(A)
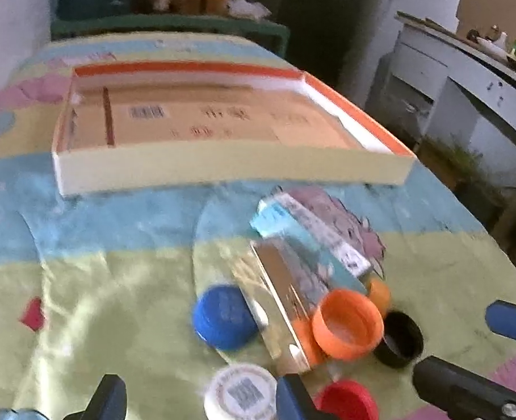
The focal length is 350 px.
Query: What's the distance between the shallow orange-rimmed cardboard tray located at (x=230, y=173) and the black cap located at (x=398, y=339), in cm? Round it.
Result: ~16 centimeters
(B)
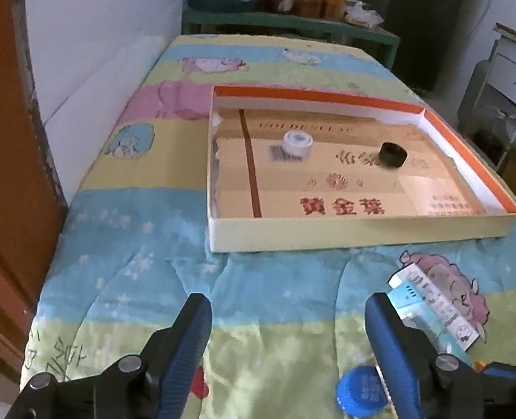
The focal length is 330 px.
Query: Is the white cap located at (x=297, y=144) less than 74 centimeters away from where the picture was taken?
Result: yes
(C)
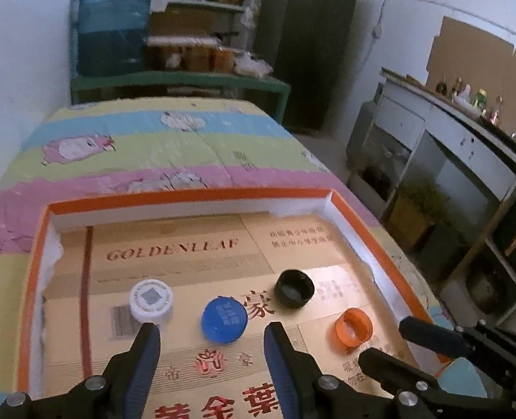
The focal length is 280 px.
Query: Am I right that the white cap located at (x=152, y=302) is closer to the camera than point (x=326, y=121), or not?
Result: yes
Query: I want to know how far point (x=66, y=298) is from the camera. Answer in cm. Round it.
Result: ~15 centimeters
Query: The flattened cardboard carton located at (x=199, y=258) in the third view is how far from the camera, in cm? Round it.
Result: ~22 centimeters
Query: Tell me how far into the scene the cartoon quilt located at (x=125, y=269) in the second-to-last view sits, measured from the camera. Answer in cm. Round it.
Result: ~21 centimeters
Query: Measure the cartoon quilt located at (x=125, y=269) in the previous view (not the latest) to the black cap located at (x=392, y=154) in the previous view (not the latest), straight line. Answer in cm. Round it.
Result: ~28 centimeters
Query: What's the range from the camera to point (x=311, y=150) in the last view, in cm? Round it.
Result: ~199 centimeters
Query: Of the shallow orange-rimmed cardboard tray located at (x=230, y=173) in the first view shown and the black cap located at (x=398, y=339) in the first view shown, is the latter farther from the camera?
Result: no
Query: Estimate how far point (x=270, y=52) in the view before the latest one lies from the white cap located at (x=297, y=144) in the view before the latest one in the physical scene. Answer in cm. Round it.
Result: ~42 centimeters
